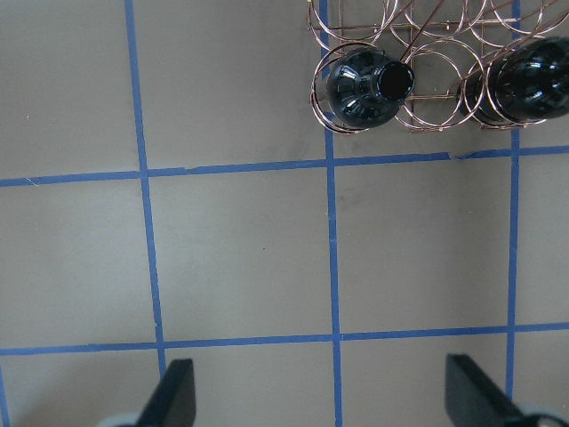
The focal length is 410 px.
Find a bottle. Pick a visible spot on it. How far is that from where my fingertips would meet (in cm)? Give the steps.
Where the fingertips would meet: at (316, 362), depth ≈ 16.0 cm
Bottle: at (382, 88), depth ≈ 27.8 cm
Forward = object depth - fingertip depth = 27.8 - 16.0 = 11.8 cm
Right of the fingertips ≈ 5.3 cm
Down from the fingertips ≈ -14.2 cm
Total distance = √(forward² + right² + down²) = √(11.8² + 5.3² + (-14.2)²) = 19.2 cm
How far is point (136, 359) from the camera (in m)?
0.58
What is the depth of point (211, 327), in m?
0.57
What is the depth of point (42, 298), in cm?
57.1
